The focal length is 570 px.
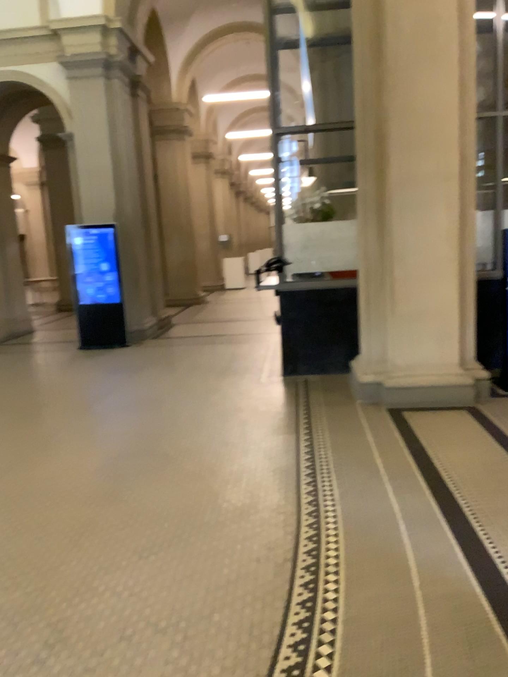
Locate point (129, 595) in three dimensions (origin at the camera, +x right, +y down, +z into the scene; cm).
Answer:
(-52, 107, 234)

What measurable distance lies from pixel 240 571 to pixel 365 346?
2.75 metres

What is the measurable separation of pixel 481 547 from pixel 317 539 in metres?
0.73

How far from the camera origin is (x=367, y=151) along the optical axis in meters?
4.63

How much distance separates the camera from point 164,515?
300 cm

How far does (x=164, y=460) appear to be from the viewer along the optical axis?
3779 mm

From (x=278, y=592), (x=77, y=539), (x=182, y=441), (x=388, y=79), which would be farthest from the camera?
(x=388, y=79)

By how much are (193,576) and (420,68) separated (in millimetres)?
3967

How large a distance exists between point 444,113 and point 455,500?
297cm

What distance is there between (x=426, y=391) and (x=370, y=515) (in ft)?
6.60

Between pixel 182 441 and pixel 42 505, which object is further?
pixel 182 441

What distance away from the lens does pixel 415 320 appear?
468cm

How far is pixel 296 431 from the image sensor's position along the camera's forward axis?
4.18m

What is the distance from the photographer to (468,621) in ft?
6.82

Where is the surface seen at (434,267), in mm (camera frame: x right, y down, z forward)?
(1452, -564, 4605)

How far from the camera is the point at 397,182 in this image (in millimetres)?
4508

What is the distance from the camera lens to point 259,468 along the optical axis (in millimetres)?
3553

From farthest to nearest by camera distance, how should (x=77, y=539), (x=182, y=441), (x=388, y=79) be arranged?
(x=388, y=79) > (x=182, y=441) > (x=77, y=539)

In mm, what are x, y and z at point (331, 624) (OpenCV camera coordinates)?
(280, 1063, 2096)

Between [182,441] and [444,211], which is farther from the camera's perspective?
[444,211]

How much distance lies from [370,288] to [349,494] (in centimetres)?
216

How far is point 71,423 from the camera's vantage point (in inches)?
184

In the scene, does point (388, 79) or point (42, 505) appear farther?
point (388, 79)
